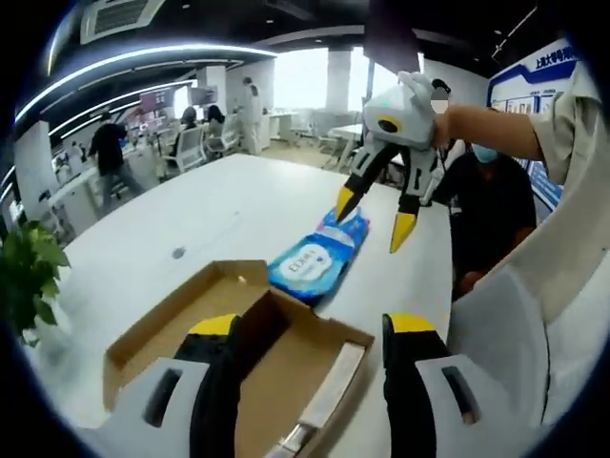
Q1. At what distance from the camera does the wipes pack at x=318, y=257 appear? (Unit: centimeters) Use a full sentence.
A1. The estimated depth of the wipes pack at x=318, y=257 from the camera is 38.9 cm.

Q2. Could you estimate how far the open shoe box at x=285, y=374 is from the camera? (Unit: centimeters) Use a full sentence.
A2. The open shoe box at x=285, y=374 is at a depth of 22.9 cm.

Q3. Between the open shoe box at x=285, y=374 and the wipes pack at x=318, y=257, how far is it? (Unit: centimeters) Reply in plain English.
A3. Straight-line distance, the wipes pack at x=318, y=257 to the open shoe box at x=285, y=374: 22.6 cm.

